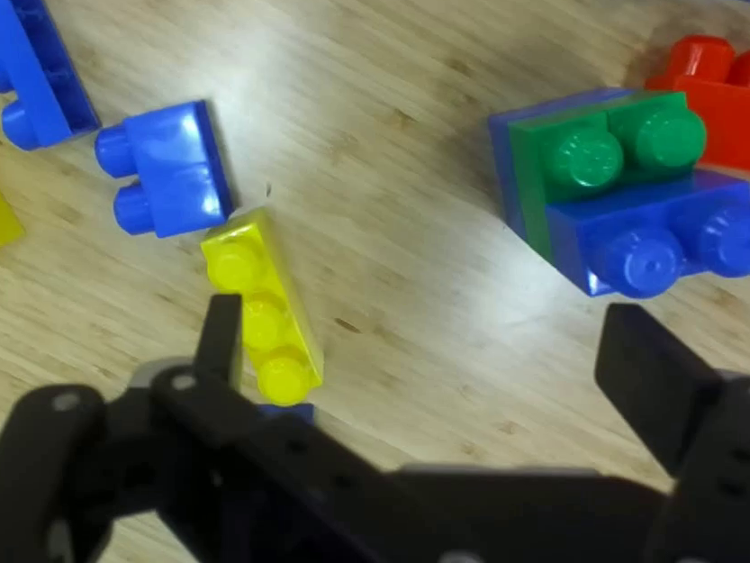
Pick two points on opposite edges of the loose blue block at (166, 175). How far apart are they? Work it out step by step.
Real size ≈ 6.4 cm
Endpoints: (149, 112), (183, 233)
Apparent size = sqrt((183 - 149)^2 + (233 - 112)^2) = 126 px
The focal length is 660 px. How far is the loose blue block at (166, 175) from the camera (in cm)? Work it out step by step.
Distance from the camera = focal length * real size / apparent size = 660 * 6.4 / 126 = 33.5 cm
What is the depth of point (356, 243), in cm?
37.5
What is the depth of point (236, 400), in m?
0.11
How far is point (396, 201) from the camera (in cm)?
36.8
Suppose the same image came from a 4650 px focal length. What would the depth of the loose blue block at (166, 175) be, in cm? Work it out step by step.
Distance from the camera = focal length * real size / apparent size = 4650 * 6.4 / 126 = 236.2 cm
